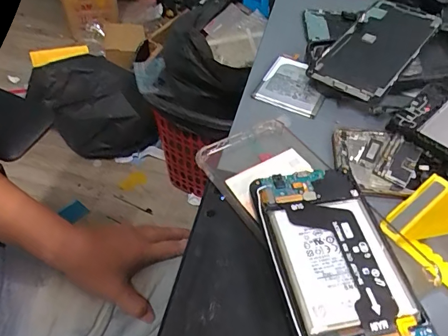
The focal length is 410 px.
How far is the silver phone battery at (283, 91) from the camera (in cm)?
39.9
